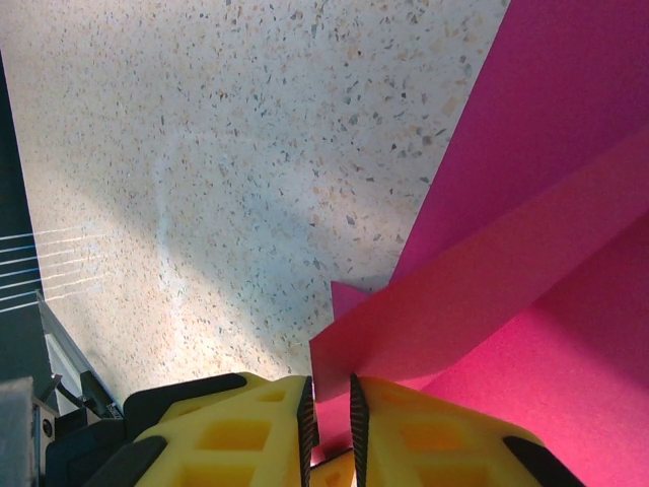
The scene depth at the point at (478, 221) is 4.4 inches.
The point at (245, 335) and the point at (543, 272) sit about 6.1 inches from each other.
The camera sees the point at (530, 144) at a depth of 3.9 inches.
From the camera's viewpoint, the farther of the point at (253, 247) and the point at (473, 425) is the point at (253, 247).
From the lens, the point at (245, 335) is about 8.3 inches away.
Along the camera's viewing axis, the point at (543, 272) is 3.8 inches out.
Between the point at (473, 425) and the point at (478, 221), the distance is 2.5 inches.
